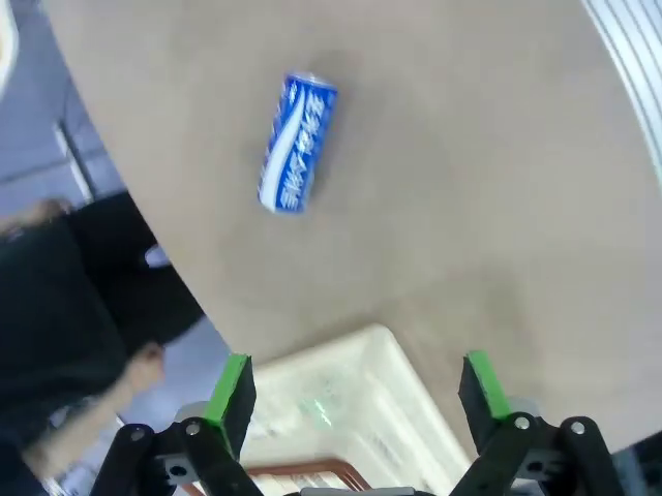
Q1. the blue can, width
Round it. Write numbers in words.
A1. Five centimetres.

